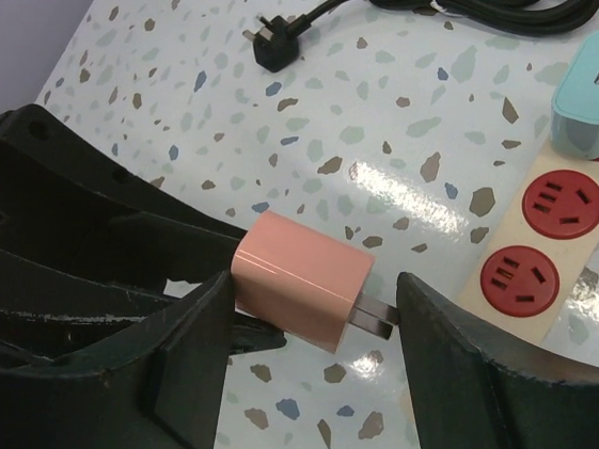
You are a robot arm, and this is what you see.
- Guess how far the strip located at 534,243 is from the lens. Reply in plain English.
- I'd estimate 20.9cm.
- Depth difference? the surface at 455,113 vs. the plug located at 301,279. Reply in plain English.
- Approximately 13.7cm.
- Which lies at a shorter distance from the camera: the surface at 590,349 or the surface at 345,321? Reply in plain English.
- The surface at 345,321, it seems.
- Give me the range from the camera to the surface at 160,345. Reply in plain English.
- Somewhere near 8.5cm.
